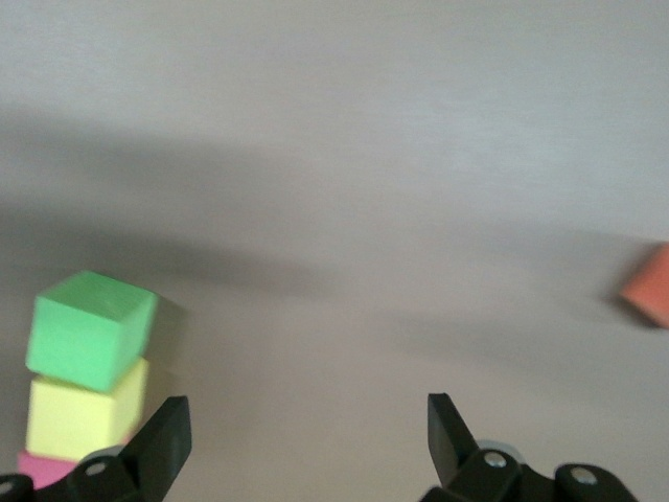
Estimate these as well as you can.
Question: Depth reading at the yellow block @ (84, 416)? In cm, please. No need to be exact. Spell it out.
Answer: twenty-nine centimetres

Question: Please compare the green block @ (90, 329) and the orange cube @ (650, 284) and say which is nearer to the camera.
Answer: the green block

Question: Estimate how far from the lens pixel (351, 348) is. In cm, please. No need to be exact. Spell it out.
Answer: thirty-seven centimetres

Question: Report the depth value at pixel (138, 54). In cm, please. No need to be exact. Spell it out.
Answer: twenty-nine centimetres

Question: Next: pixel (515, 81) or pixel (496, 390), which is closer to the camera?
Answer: pixel (515, 81)

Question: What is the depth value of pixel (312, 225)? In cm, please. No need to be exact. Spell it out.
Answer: thirty-three centimetres

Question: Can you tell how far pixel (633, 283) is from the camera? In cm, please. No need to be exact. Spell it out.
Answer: thirty-four centimetres

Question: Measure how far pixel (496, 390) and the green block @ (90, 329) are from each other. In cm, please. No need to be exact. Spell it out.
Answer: thirty-five centimetres

